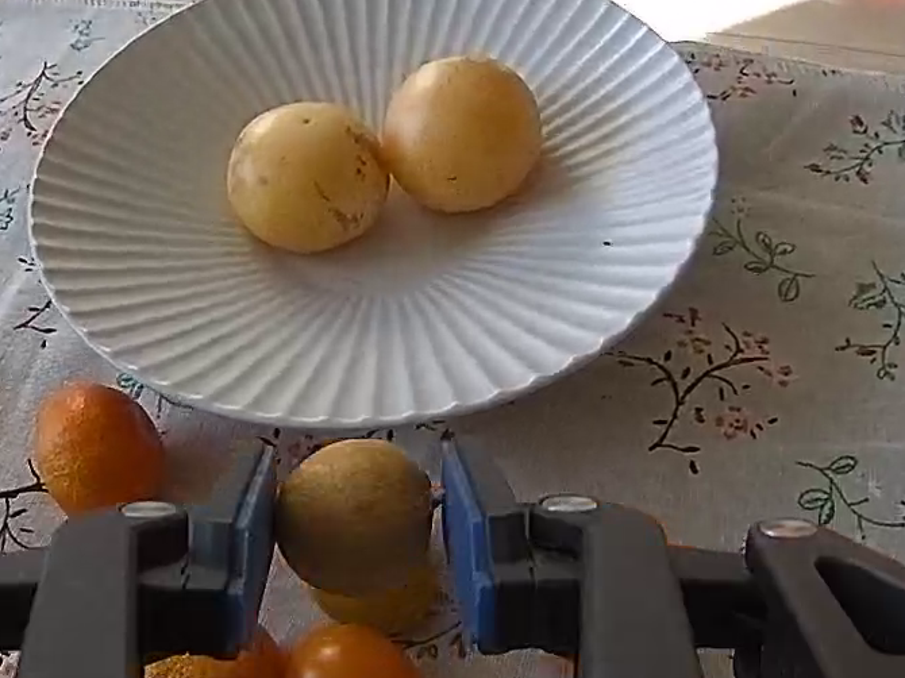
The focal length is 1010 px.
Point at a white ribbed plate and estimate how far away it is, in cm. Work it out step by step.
Position in the image: (150, 285)
Edges: (31, 232), (719, 155)
Size in pixels = sqrt((719 - 31)^2 + (232 - 155)^2) = 692 px
Physical size: about 20.3 cm
Depth = focal length * physical size / size in pixels = 1010 * 20.3 / 692 = 29.6 cm
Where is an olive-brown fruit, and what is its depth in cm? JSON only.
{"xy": [355, 515], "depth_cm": 12.7}
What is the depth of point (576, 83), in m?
0.329
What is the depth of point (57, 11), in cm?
44.5
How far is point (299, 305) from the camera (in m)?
0.294
